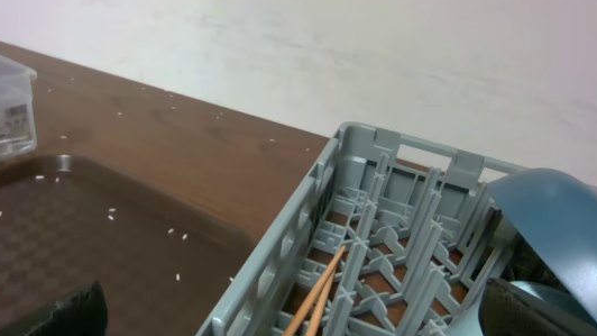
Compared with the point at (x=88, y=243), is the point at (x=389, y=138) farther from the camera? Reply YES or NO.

YES

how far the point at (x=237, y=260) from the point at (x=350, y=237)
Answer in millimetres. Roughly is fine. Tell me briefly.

They're about 123 mm apart.

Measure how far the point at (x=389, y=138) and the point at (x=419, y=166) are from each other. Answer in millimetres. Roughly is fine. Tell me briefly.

I'd say 56 mm.

